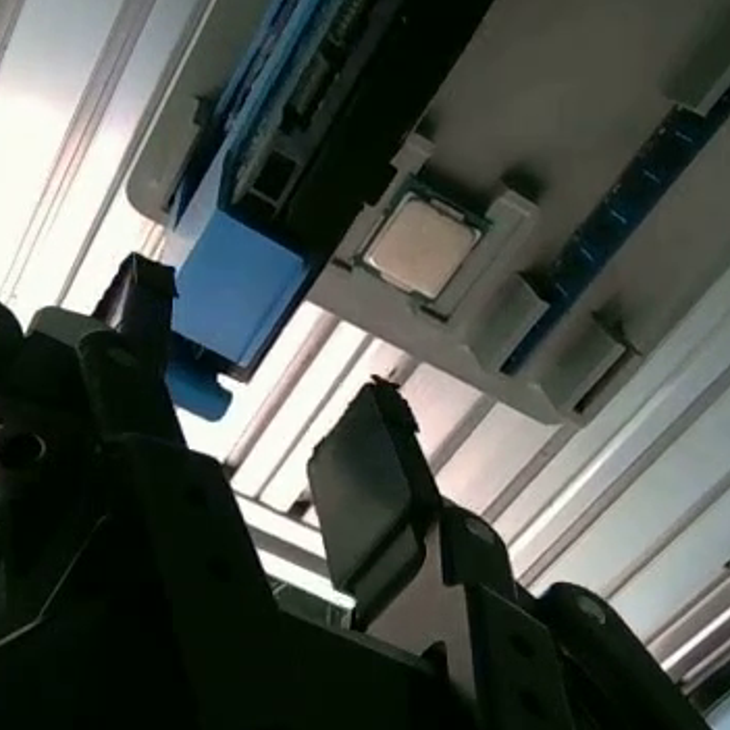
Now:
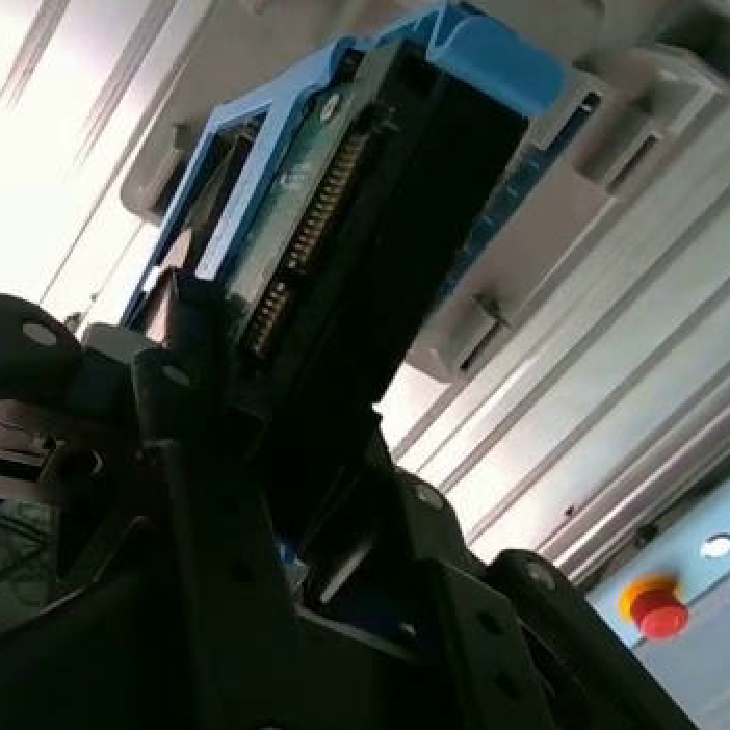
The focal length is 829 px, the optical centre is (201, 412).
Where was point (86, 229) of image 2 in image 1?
[91, 246]
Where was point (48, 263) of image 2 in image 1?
[48, 290]
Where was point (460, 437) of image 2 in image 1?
[580, 484]
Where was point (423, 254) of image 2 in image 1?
moved
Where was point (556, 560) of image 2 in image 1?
[708, 624]
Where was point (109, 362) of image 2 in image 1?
on the gripper
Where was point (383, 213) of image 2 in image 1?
moved
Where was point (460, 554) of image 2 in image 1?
on the gripper
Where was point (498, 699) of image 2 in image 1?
on the gripper
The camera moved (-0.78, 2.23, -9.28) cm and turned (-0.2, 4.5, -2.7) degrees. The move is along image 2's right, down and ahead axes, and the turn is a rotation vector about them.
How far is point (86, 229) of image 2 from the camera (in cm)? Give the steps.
Same point in image 1: (91, 246)
Lens distortion: small
With the camera's turn undone = (91, 246) rotated by (0.2, -4.5, 2.7) degrees = (32, 234)
Parallax in x = 32 - 86 = -54 px
Pixels from centre = 32 - 201 = -169 px
Depth = (focal length * move right - pixels from centre * move ahead) / parallax = (829 * (-0.78) - (-169) * (-9.28)) / (-54) = (-646.62 - 1568.32) / (-54) = -2214.94 / (-54) = 41.0 cm
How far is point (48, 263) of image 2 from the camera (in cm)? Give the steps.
Same point in image 1: (48, 290)
Lens distortion: small
With the camera's turn undone = (48, 290) rotated by (0.2, -4.5, 2.7) degrees = (-14, 276)
Parallax in x = -14 - 48 = -62 px
Pixels from centre = -14 - 201 = -215 px
Depth = (focal length * move right - pixels from centre * move ahead) / parallax = (829 * (-0.78) - (-215) * (-9.28)) / (-62) = (-646.62 - 1995.2) / (-62) = -2641.82 / (-62) = 42.6 cm
